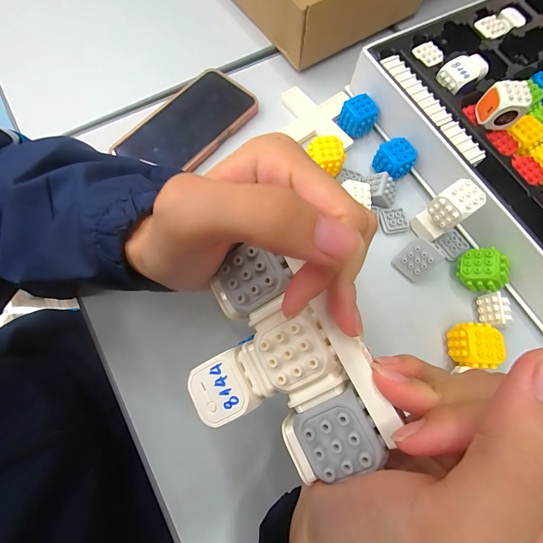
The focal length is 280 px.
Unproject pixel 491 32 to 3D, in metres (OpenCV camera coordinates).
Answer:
(0.252, -0.274, 0.325)

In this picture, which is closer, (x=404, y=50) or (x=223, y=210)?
(x=223, y=210)

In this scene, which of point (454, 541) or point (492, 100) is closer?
point (454, 541)

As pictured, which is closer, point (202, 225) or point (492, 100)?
point (202, 225)

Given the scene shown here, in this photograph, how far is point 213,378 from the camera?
13.6 centimetres

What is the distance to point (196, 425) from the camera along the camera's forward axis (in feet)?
0.81

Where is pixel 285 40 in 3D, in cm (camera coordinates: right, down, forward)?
(1.7, -28.3, 34.7)

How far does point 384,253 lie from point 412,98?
161mm

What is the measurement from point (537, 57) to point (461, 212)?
240mm

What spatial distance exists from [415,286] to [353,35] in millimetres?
319

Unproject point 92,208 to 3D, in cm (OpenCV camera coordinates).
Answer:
(-9.4, -3.3, 14.9)

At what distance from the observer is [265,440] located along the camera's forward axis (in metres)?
0.25

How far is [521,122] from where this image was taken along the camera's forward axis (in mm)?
293

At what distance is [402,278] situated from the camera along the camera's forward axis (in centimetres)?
29.1

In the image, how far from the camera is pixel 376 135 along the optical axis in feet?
1.11

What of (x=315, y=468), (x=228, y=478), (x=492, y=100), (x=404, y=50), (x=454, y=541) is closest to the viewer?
(x=454, y=541)

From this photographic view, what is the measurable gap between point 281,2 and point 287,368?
0.39 m

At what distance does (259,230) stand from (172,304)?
22.1 centimetres

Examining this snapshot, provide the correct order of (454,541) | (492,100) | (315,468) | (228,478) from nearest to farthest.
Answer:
(454,541) < (315,468) < (228,478) < (492,100)

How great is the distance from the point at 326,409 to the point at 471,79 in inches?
13.85

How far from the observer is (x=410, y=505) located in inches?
3.27

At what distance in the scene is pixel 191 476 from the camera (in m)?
0.24

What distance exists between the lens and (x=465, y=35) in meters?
0.33
